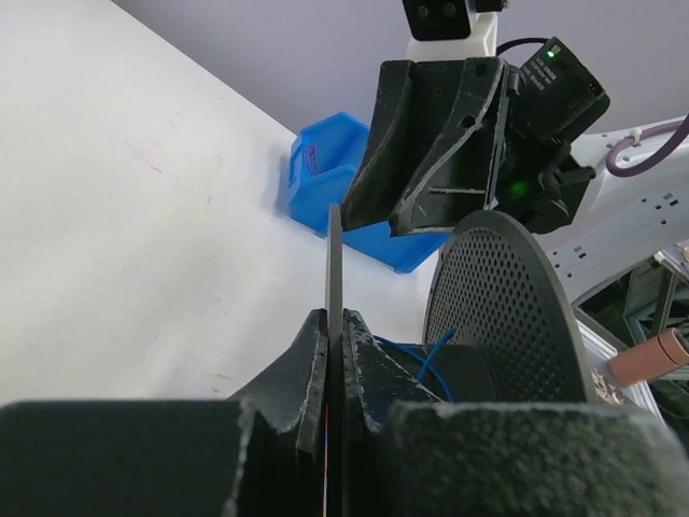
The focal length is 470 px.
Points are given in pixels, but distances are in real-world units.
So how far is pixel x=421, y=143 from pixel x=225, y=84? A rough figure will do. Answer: 0.59 meters
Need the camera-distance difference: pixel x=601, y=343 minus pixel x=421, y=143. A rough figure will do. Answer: 0.74 meters
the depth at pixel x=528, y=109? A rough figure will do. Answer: 0.34 meters
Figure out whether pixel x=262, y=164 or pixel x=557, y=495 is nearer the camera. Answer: Pixel x=557, y=495
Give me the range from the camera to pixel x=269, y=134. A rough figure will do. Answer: 0.76 meters
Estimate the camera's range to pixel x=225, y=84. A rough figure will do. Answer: 0.78 meters
